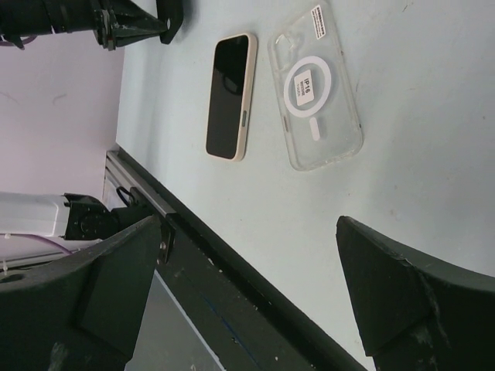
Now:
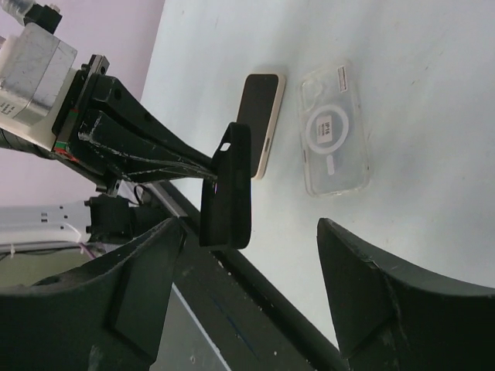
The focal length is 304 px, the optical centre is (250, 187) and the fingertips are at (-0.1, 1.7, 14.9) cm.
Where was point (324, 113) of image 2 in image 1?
[302, 68]
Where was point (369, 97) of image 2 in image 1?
[352, 37]
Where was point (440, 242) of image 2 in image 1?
[459, 205]
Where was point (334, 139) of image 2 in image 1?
[316, 97]
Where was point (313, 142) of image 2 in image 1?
[293, 105]
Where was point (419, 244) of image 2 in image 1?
[432, 212]
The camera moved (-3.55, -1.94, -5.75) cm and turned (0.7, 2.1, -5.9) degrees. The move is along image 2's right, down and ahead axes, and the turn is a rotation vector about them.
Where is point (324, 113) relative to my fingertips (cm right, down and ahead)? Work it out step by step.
In image 1: (302, 68)
Lens distortion: small
Without the rotation = (302, 68) rotated by (-0.7, -2.1, 5.9) degrees = (302, 78)
Shift in y = 78 - 113 = -35 px
Pixels from centre = 78 - 187 = -109 px
Depth = (focal length × move down - pixels from centre × move ahead) / shift = (304 × (-1.94) - (-109) × (-5.75)) / (-35) = (-589.76 - 626.75) / (-35) = -1216.51 / (-35) = 34.8 cm
Right of the camera = (x - centre x) × depth / focal length = (324 - 250) × 34.8 / 304 = 8.5 cm
Down from the camera = (y - centre y) × depth / focal length = (113 - 187) × 34.8 / 304 = -8.5 cm
From the fingertips = (right, down, depth) - fingertips = (8.5, -8.5, 34.8) - (-0.1, 1.7, 14.9) = (8.6, -10.2, 19.9) cm
Between the fingers? no
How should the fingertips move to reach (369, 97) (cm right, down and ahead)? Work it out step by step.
In image 1: (352, 37)
Lens distortion: small
Without the rotation = (352, 37) rotated by (-0.7, -2.1, 5.9) degrees = (354, 54)
Shift in y = 54 - 97 = -43 px
Pixels from centre = 54 - 187 = -133 px
Depth = (focal length × move down - pixels from centre × move ahead) / shift = (304 × (-1.94) - (-133) × (-5.75)) / (-43) = (-589.76 - 764.75) / (-43) = -1354.51 / (-43) = 31.5 cm
Right of the camera = (x - centre x) × depth / focal length = (369 - 250) × 31.5 / 304 = 12.3 cm
Down from the camera = (y - centre y) × depth / focal length = (97 - 187) × 31.5 / 304 = -9.3 cm
From the fingertips = (right, down, depth) - fingertips = (12.3, -9.3, 31.5) - (-0.1, 1.7, 14.9) = (12.4, -11.0, 16.6) cm
Between the fingers? no
